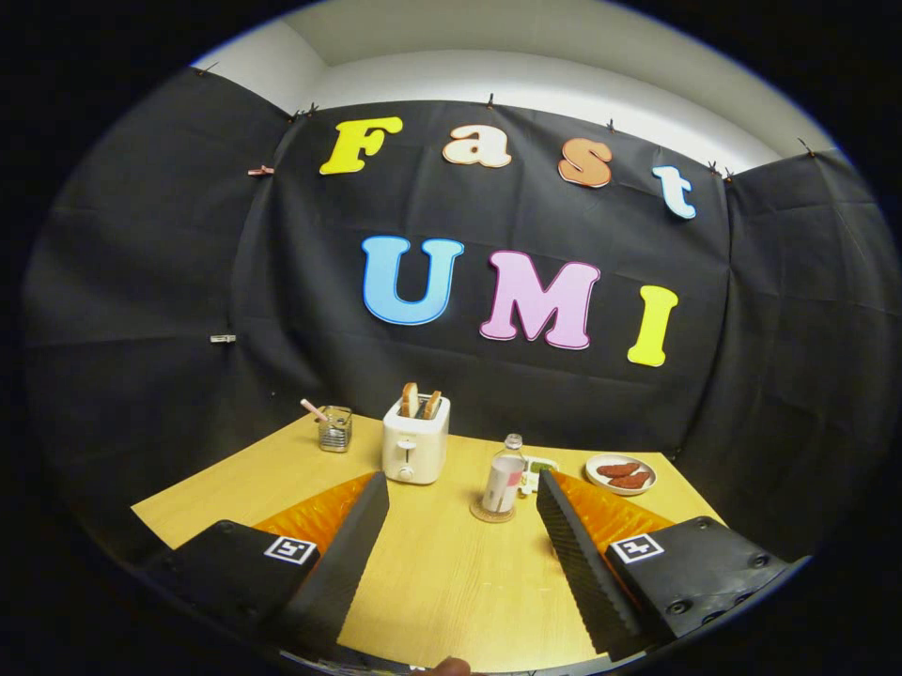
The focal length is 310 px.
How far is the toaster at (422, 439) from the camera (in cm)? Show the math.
Physical size: about 12.9 cm
Edges: (383, 438), (447, 440)
Size in the image = sqrt((447 - 383)^2 + (440 - 438)^2) = 64 px
Depth = focal length * physical size / size in the image = 310 * 12.9 / 64 = 62.5 cm
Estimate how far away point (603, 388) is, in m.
0.967
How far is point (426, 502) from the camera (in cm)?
52.6
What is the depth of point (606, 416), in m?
0.982
